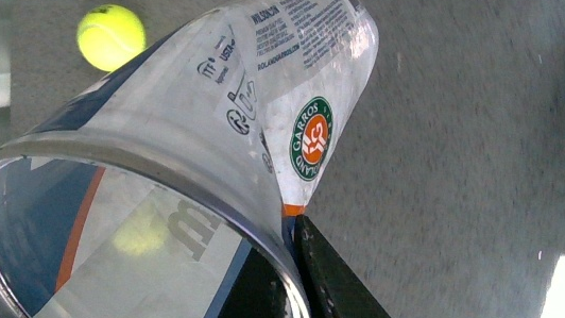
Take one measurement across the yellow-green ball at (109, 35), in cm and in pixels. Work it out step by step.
Actual size ≈ 6.6 cm
Edges: (83, 53), (137, 17)
Apparent size = √((137 − 83)² + (53 − 17)²) = 65 px
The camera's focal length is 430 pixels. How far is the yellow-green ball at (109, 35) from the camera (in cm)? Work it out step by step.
Depth = focal length × actual size ÷ apparent size = 430 × 6.6 ÷ 65 = 43.7 cm
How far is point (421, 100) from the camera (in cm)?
38.8
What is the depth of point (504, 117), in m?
0.37
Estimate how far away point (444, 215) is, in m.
0.40
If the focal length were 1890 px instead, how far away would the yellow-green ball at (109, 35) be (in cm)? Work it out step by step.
Depth = focal length × actual size ÷ apparent size = 1890 × 6.6 ÷ 65 = 191.9 cm
